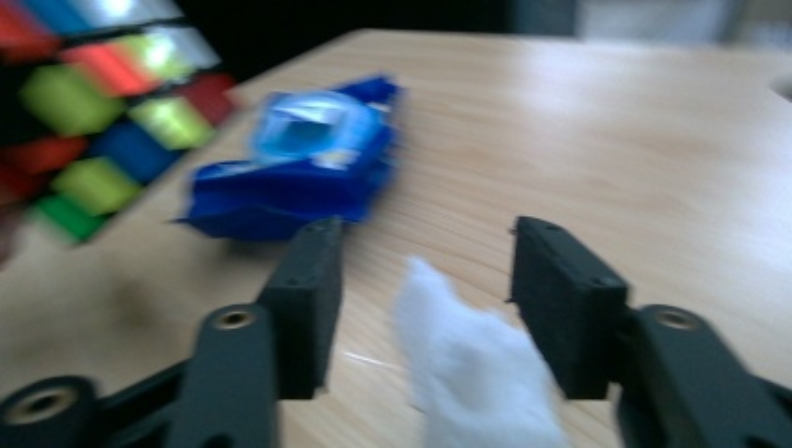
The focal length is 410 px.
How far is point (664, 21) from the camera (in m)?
2.207
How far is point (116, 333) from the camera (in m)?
0.227
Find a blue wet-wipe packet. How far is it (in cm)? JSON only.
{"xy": [312, 176], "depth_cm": 21.6}
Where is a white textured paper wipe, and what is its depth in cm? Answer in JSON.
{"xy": [479, 374], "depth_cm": 16.4}
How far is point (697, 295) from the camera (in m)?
0.178
